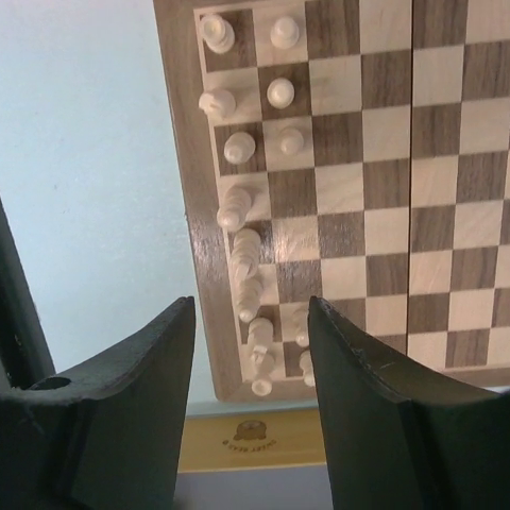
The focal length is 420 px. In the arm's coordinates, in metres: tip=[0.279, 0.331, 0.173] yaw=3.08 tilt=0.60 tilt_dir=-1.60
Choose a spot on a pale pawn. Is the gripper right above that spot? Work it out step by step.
Pale pawn: at (234, 213)
Where the gripper would land: (257, 226)
Error right in the picture ≈ -0.012 m
Error up in the picture ≈ 0.017 m
Picture right, in the arm's axes = (cos(yaw), sin(yaw)) = (cos(3.08), sin(3.08)) = (-0.998, 0.062)
Picture up, in the arm's axes = (-sin(yaw), cos(yaw)) = (-0.062, -0.998)
Move = error right · picture right + error up · picture up = -0.012 · (-0.998, 0.062) + 0.017 · (-0.062, -0.998) = (0.011, -0.018) m
Target = tip + move = (0.279, 0.331) + (0.011, -0.018) = (0.290, 0.313) m
Length of the move = √(0.011² + (-0.018)²) = 0.021 m
Lined up (within 0.02 m)? 0.021 ≥ 0.02, so no
